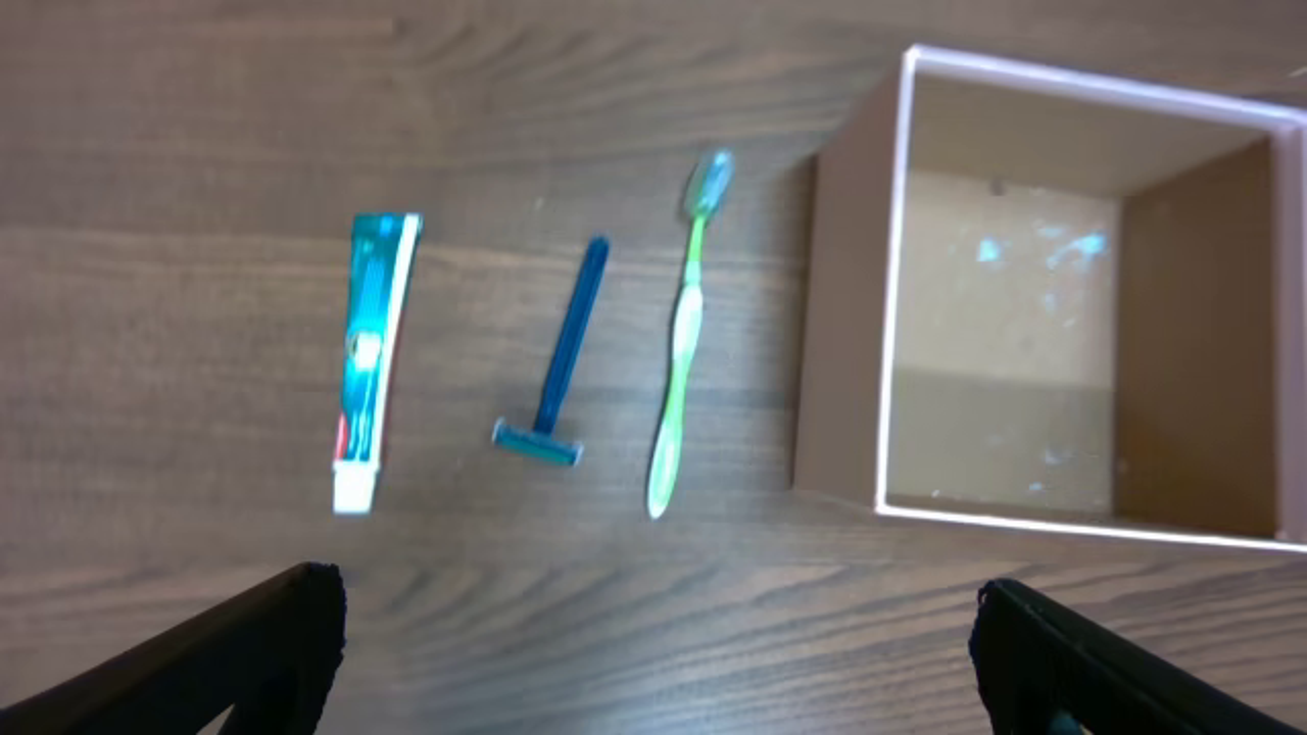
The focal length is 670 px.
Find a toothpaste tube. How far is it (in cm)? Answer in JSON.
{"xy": [389, 233], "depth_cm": 32.6}
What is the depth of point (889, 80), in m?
0.272
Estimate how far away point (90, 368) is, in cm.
31.1
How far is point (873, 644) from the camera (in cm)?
34.2
